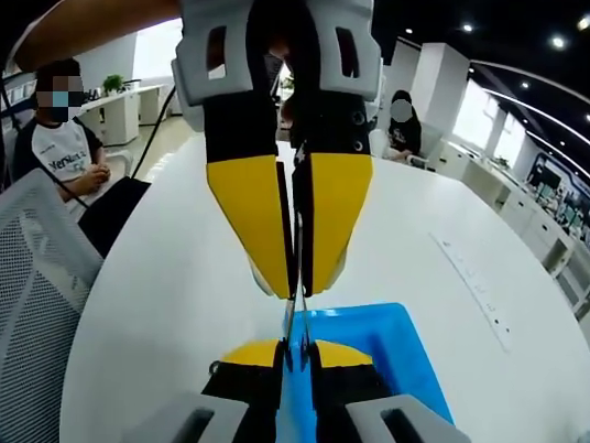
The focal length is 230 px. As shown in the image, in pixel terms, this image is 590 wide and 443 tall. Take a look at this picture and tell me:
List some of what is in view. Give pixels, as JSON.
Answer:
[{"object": "thin metal tweezers", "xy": [290, 322]}]

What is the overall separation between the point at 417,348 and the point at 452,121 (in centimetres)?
486.7

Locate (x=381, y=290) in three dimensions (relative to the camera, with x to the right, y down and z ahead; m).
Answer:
(0.116, 0.091, 0.288)

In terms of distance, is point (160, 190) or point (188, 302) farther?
point (160, 190)

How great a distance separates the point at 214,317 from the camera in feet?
0.708

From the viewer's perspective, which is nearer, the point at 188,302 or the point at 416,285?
the point at 188,302

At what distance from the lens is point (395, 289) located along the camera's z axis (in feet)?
0.960

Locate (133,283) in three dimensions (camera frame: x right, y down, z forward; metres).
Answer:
(-0.192, 0.070, 0.221)

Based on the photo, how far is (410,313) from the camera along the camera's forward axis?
0.856 ft

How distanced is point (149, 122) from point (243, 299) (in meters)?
4.334

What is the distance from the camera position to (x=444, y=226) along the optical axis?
477mm

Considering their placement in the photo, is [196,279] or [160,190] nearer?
[196,279]

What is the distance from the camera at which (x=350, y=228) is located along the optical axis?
75 mm

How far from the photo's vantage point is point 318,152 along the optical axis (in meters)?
0.071

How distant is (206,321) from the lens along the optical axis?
0.211 metres

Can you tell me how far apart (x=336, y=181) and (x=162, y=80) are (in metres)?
4.939

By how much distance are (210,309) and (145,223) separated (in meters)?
0.190

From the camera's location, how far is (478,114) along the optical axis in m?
3.502
